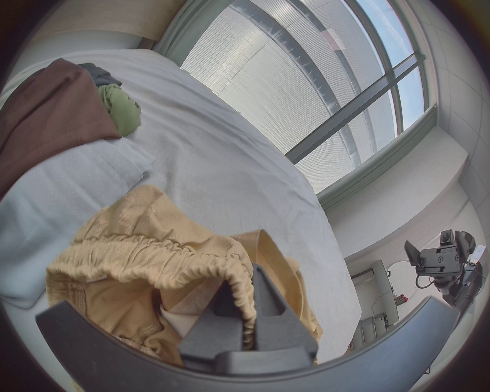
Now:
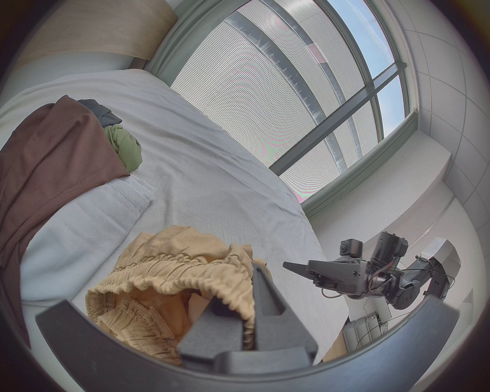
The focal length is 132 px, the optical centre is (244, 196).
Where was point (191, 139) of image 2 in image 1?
[203, 114]
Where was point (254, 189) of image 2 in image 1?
[272, 173]
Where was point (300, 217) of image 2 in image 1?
[317, 209]
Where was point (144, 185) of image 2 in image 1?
[138, 151]
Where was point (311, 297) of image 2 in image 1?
[331, 296]
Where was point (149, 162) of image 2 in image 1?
[151, 129]
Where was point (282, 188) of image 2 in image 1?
[298, 177]
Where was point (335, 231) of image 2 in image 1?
[350, 226]
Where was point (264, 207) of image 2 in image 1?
[284, 194]
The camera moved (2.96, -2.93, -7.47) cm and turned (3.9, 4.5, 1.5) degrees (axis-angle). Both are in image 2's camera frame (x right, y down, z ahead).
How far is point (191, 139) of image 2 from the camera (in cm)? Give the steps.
In image 1: (203, 114)
Lens distortion: too large to triangulate
Depth ≈ 49.7 cm
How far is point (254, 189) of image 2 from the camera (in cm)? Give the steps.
In image 1: (272, 173)
Lens distortion: small
With the camera's turn undone = (272, 173) rotated by (-3.9, -4.5, -1.5) degrees = (261, 182)
Disparity in x = 261 - 254 = 7 px, too small to triangulate
Depth ≈ 67.2 cm
